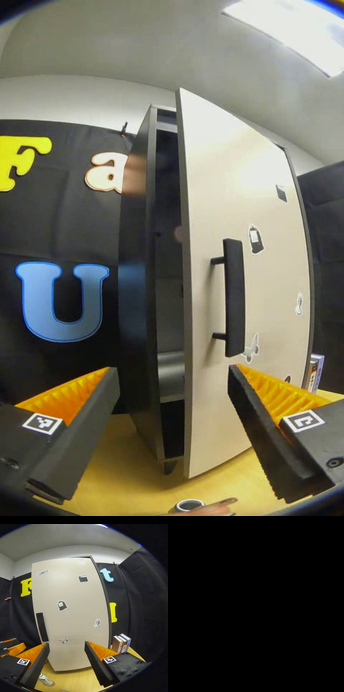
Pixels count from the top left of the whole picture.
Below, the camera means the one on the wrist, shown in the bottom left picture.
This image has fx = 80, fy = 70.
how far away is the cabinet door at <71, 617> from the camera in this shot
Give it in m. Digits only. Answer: 0.366
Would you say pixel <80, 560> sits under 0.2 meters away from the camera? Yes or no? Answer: no
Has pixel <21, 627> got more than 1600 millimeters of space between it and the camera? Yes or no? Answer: no
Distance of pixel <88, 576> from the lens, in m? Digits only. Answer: 0.400
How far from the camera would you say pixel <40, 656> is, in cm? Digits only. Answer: 7.9
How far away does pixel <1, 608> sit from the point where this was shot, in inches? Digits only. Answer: 22.5
